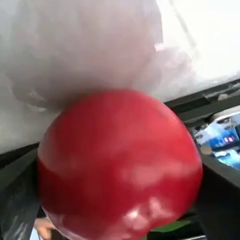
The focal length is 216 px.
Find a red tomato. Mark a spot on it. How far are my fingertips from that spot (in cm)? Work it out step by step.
Where the fingertips would meet: at (112, 157), depth ~ 10.9 cm
Red tomato: at (120, 166), depth ~ 6.9 cm
Forward = object depth - fingertip depth = 6.9 - 10.9 = -4.0 cm
Right of the fingertips ~ -0.1 cm
Down from the fingertips ~ -0.4 cm
Total distance = sqrt(forward**2 + right**2 + down**2) = sqrt((-4.0)**2 + (-0.1)**2 + (-0.4)**2) = 4.0 cm
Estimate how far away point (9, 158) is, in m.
0.17
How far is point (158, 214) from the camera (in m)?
0.07
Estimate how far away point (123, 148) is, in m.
0.07
